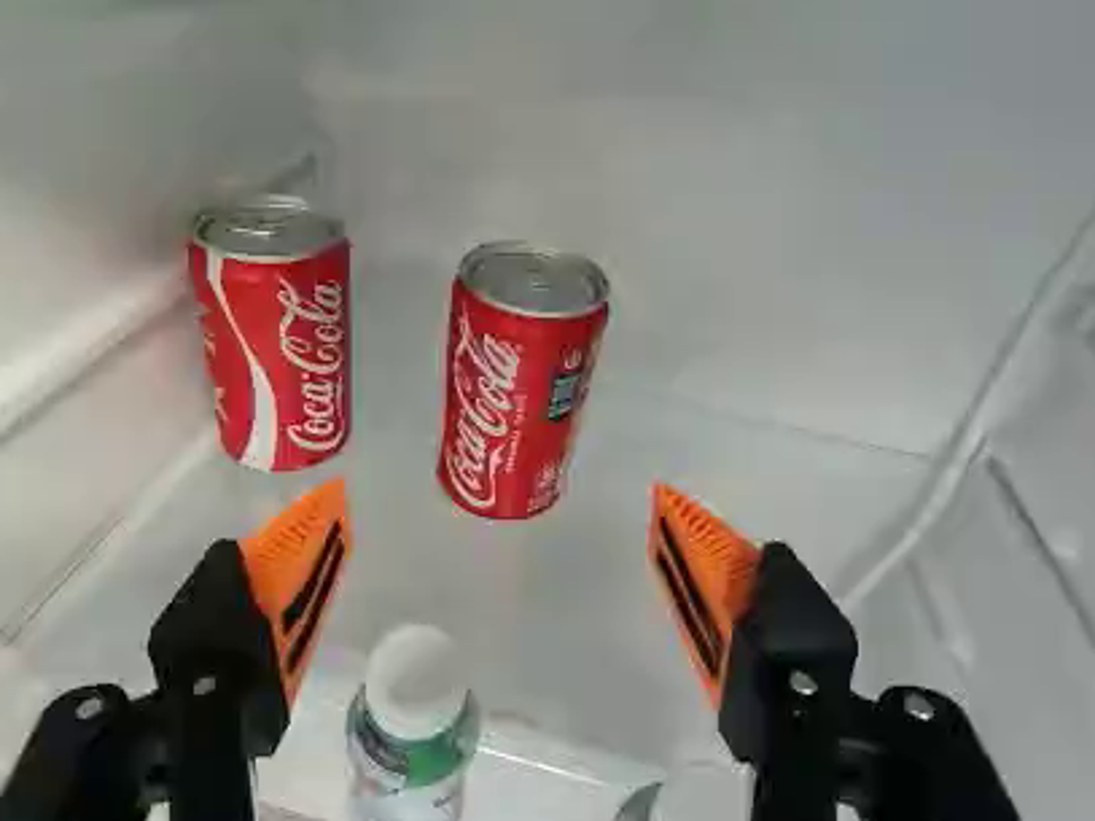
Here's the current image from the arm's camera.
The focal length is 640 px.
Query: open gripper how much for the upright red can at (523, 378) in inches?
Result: 2.2 inches
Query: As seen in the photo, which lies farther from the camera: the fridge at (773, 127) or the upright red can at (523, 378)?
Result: the fridge
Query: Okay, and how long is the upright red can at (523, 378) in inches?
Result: 4.3 inches
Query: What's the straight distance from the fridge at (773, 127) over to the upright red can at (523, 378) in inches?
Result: 6.6 inches
